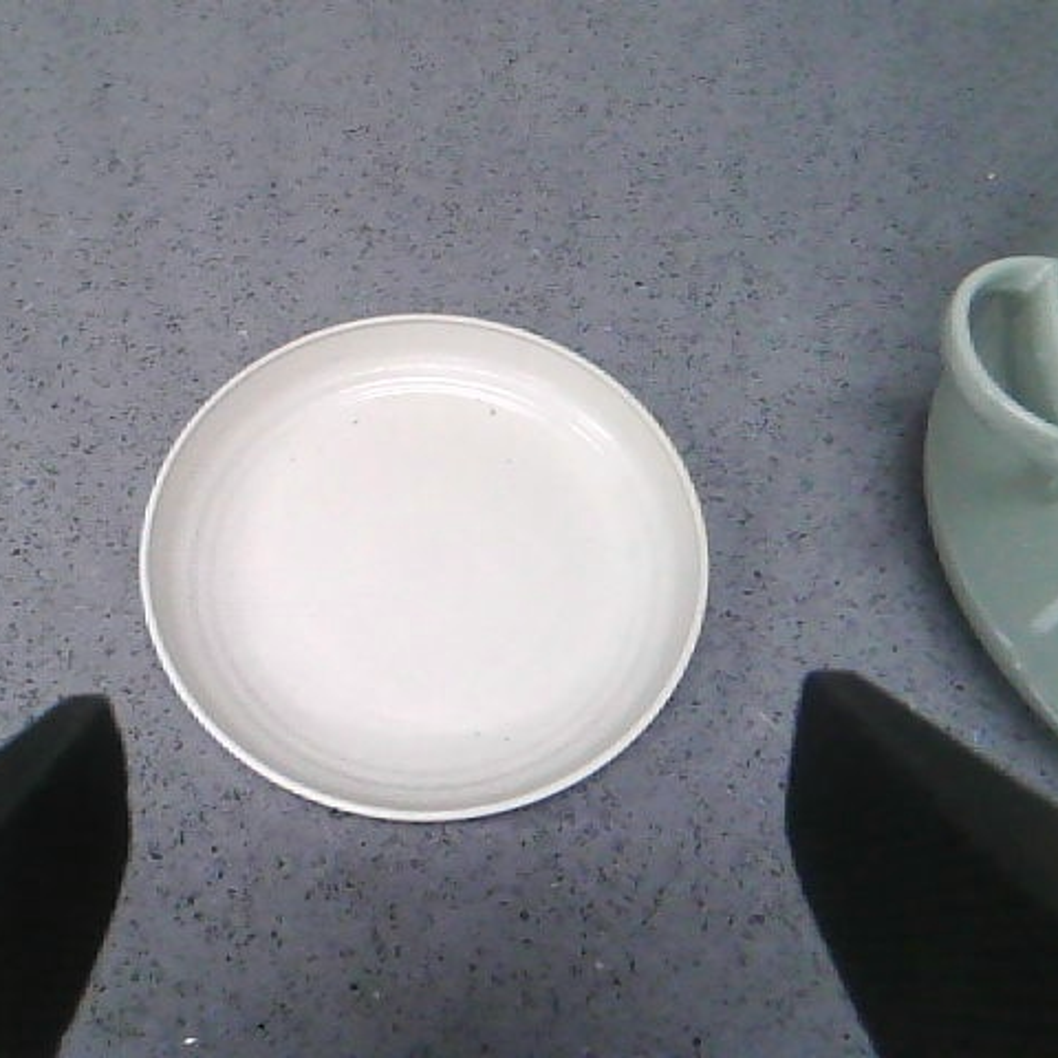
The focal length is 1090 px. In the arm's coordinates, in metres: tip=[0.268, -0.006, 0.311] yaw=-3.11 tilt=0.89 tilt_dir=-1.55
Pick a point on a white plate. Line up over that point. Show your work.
White plate: pixel (426, 563)
Spot straight below the gripper: (423, 978)
Offset right in the image ~ -0.001 m
Offset up in the image ~ 0.136 m
Image right, in the arm's axes = (cos(yaw), sin(yaw)) = (cos(-3.11), sin(-3.11)) = (-1.000, -0.032)
Image up, in the arm's axes = (-sin(yaw), cos(yaw)) = (0.032, -1.000)
Move = offset right * image right + offset up * image up = -0.001 * (-1.000, -0.032) + 0.136 * (0.032, -1.000) = (0.005, -0.136) m
Goal = tip + move = (0.268, -0.006) + (0.005, -0.136) = (0.273, -0.142) m
Length of the move = sqrt(0.005**2 + (-0.136)**2) = 0.136 m
Lined up before the move (within 0.02 m)? 0.136 >= 0.02, so no
